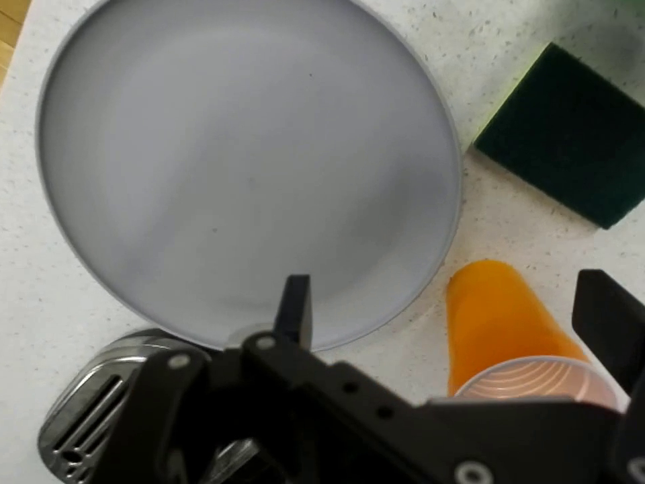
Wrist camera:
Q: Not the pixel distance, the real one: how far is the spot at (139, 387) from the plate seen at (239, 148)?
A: 23.1 cm
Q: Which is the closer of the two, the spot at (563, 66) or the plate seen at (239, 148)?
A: The spot at (563, 66)
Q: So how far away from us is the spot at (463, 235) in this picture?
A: 33.6 cm
